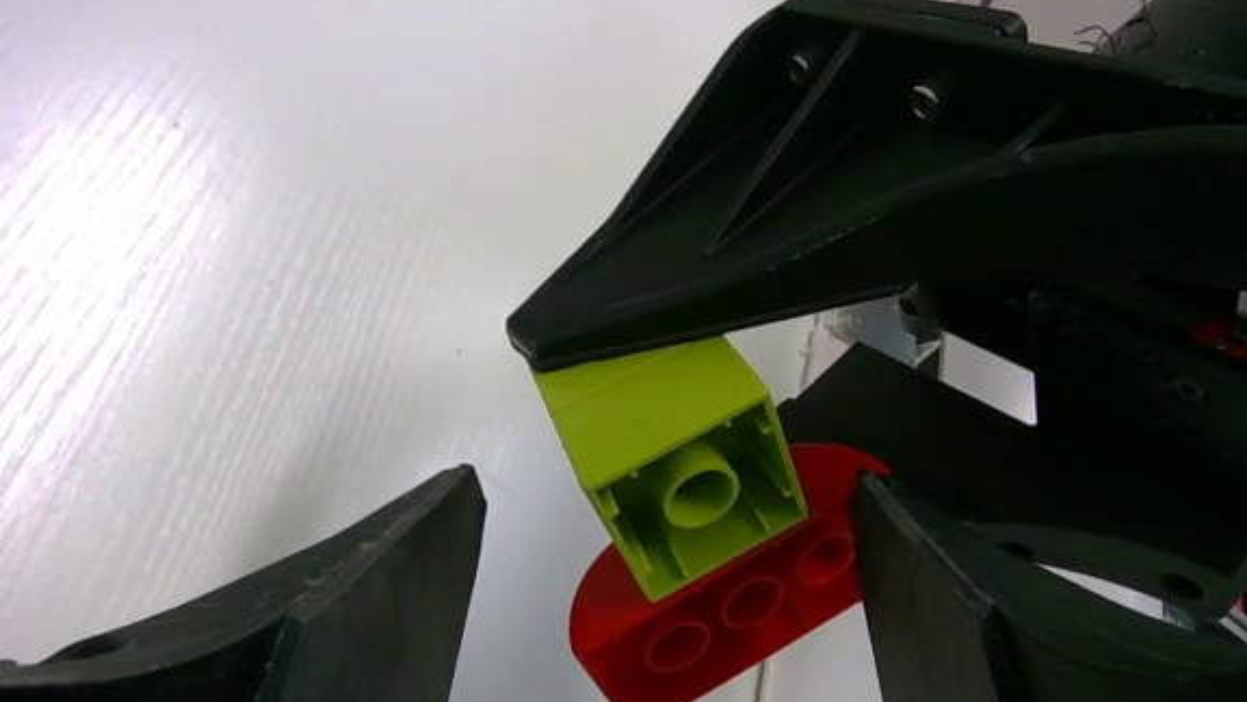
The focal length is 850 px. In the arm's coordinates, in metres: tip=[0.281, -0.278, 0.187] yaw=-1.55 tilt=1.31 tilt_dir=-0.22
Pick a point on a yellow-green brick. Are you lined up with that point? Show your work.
Yellow-green brick: at (672, 436)
Where the gripper would land if lowered straight down: (662, 490)
Error right in the picture ≈ -0.013 m
Error up in the picture ≈ 0.003 m
Picture right, in the arm's axes = (cos(yaw), sin(yaw)) = (cos(-1.55), sin(-1.55)) = (0.021, -1.000)
Picture up, in the arm's axes = (-sin(yaw), cos(yaw)) = (1.000, 0.021)
Move = error right × picture right + error up × picture up = -0.013 × (0.021, -1.000) + 0.003 × (1.000, 0.021) = (0.003, 0.013) m
Target = tip + move = (0.281, -0.278) + (0.003, 0.013) = (0.284, -0.265) m
Distance to move = √(0.003² + 0.013²) = 0.013 m
Lined up (within 0.02 m)? 0.013 < 0.02, so yes
